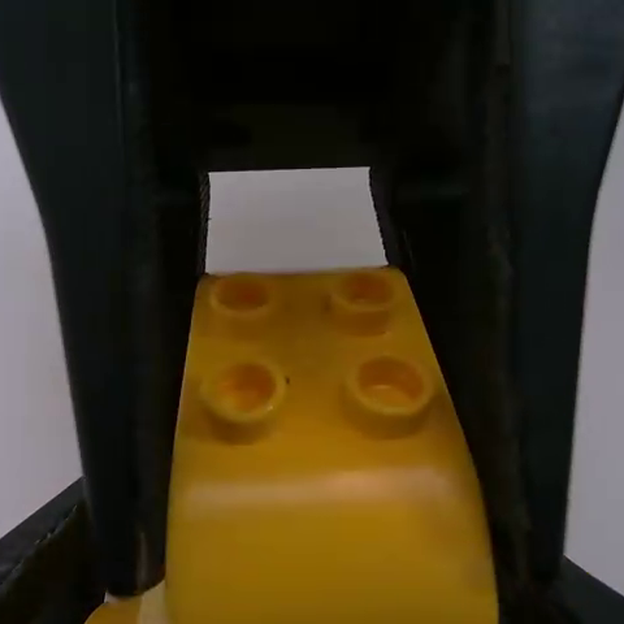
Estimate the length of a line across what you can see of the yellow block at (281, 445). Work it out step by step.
Physical size ≈ 3.1 cm
Opposite edges: (174, 445), (466, 445)
Size in the image = 466 − 174 = 292 px
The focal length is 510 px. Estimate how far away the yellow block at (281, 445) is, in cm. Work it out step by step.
Distance = focal length × physical size ÷ size in the image = 510 × 3.1 ÷ 292 = 5.4 cm
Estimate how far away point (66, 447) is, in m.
0.13
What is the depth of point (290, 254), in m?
0.18
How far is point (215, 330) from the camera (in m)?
0.07
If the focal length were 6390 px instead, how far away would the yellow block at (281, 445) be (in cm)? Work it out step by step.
Distance = focal length × physical size ÷ size in the image = 6390 × 3.1 ÷ 292 = 67.8 cm
